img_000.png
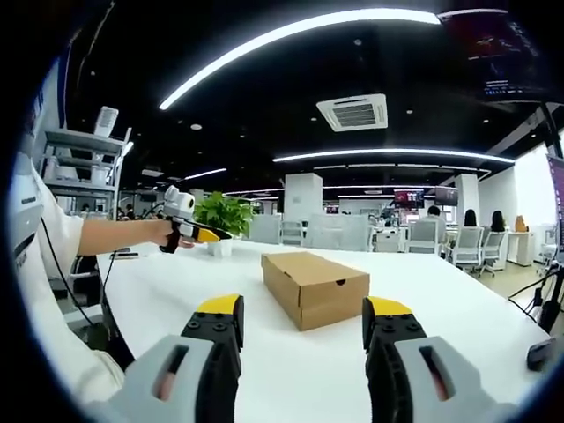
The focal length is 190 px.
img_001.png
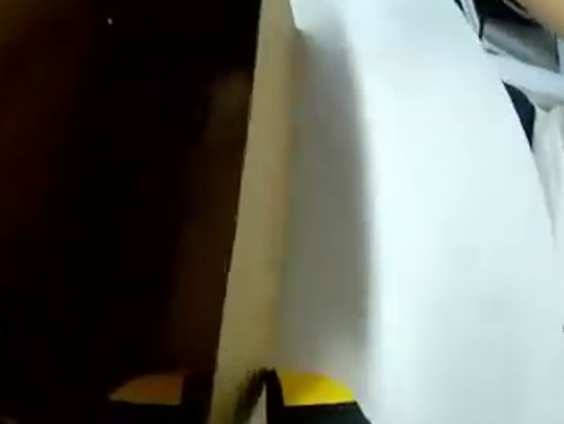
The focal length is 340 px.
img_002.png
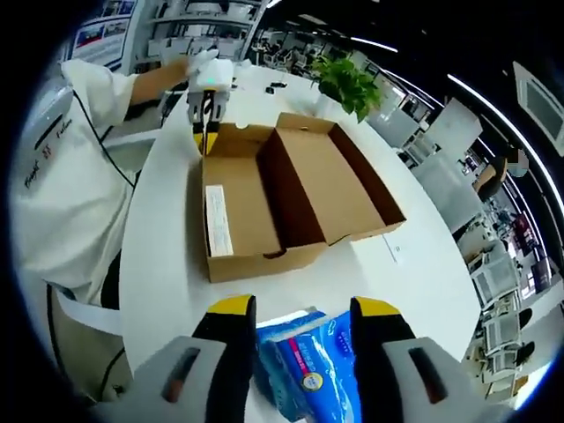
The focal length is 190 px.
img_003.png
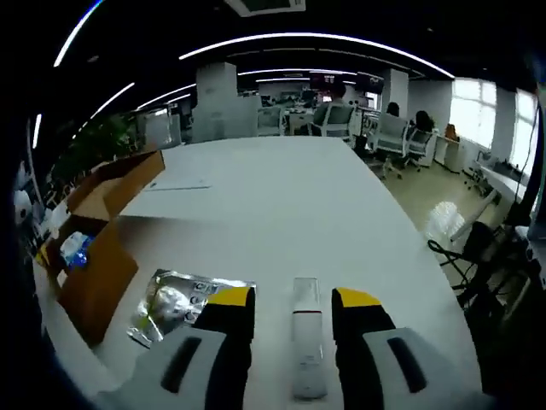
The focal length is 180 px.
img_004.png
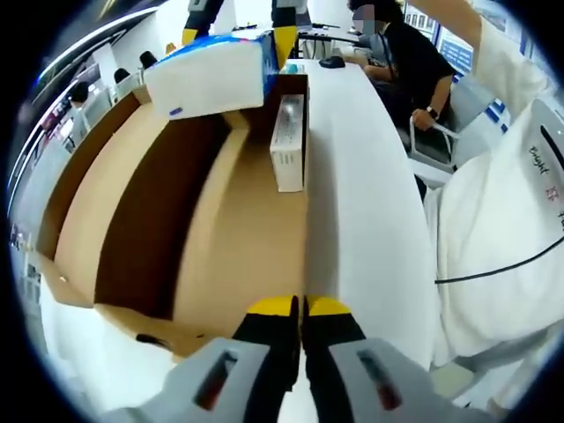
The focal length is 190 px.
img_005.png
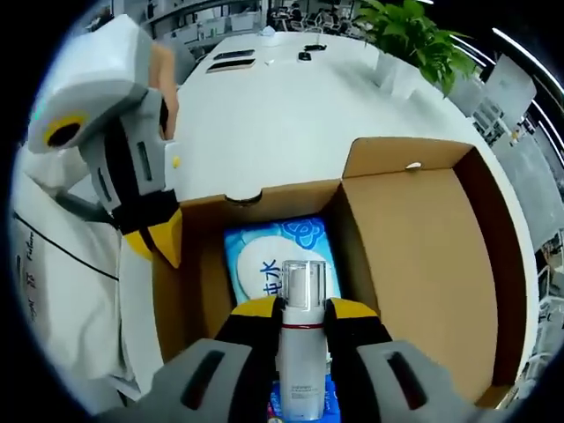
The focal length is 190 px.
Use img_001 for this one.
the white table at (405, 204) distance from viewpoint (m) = 0.17
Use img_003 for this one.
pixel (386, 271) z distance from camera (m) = 0.21
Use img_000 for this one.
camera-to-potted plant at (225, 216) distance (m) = 0.88
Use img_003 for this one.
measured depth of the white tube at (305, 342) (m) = 0.14
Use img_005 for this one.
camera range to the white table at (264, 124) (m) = 0.30
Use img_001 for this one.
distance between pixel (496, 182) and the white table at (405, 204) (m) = 0.06
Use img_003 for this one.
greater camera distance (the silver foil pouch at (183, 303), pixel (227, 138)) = pixel (227, 138)
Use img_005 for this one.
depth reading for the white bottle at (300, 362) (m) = 0.09
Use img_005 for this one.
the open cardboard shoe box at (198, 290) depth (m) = 0.17
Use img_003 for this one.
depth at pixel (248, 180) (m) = 0.45
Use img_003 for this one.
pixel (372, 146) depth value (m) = 2.19
